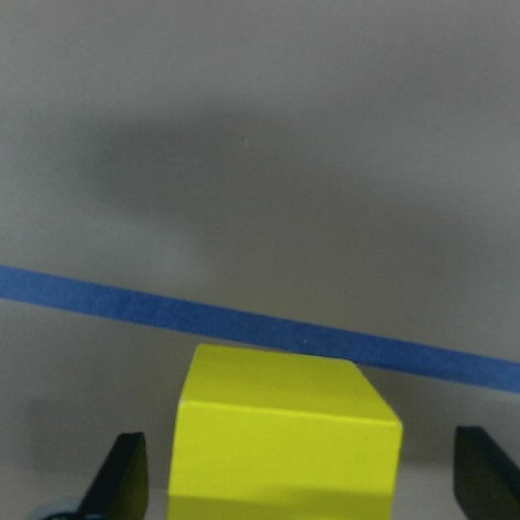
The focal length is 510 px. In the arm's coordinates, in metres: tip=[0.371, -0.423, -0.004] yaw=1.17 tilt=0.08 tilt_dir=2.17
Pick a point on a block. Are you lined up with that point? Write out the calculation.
Block: at (284, 435)
Going straight down, the gripper lands at: (294, 433)
Gap right in the picture ≈ -0.008 m
Gap up in the picture ≈ 0.022 m
Picture right, in the arm's axes = (cos(yaw), sin(yaw)) = (cos(1.17), sin(1.17)) = (0.390, 0.921)
Picture up, in the arm's axes = (-sin(yaw), cos(yaw)) = (-0.921, 0.390)
Move = gap right · picture right + gap up · picture up = -0.008 · (0.390, 0.921) + 0.022 · (-0.921, 0.390) = (-0.023, 0.001) m
New position = tip + move = (0.371, -0.423) + (-0.023, 0.001) = (0.348, -0.422) m
Length of the move = √((-0.023)² + 0.001²) = 0.023 m
Lined up (within 0.02 m)? 0.023 ≥ 0.02, so no
